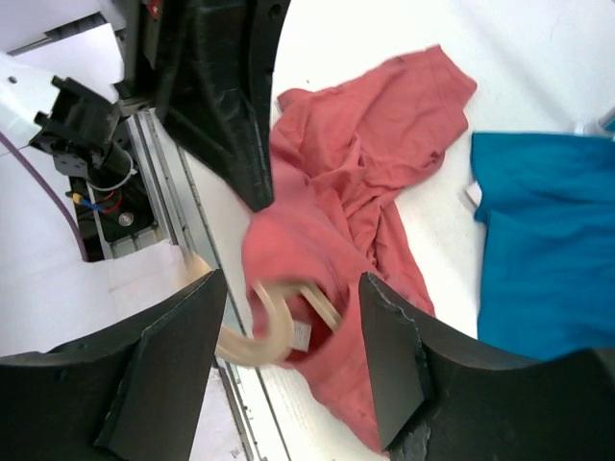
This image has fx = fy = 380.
[request] The cloth at (548, 210) sideways from the fingers: how far in millimeters? Roughly is fine.
[reply] Right: 298mm.
[request] Is the red fabric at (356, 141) inside 700mm of the manipulator's finger tips? Reply YES or NO.
[reply] YES.
[request] Determine the axial distance between the fingertips and the cloth at (548, 210). In millimeters, please. Roughly is fine.
[reply] Approx. 232mm.
